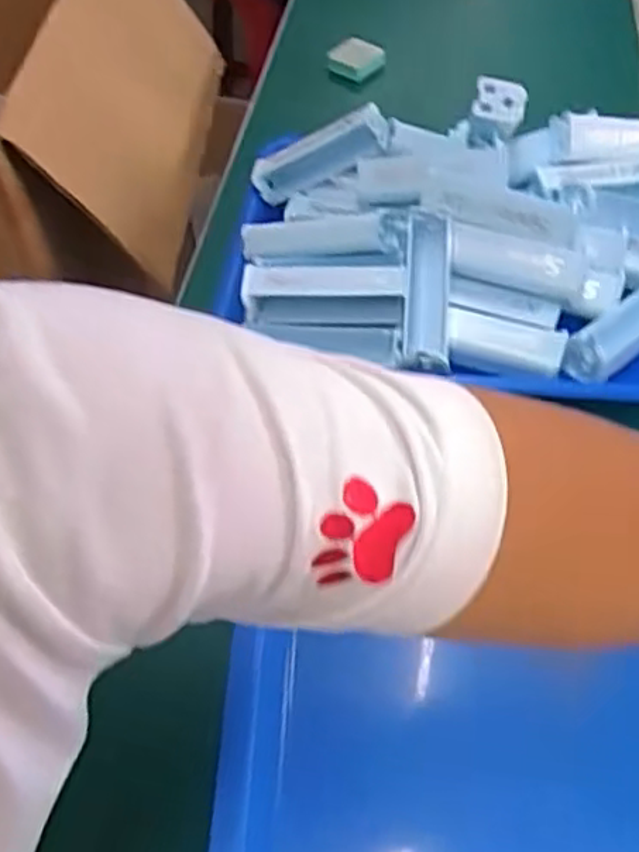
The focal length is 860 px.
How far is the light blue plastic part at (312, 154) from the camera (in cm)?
61.8
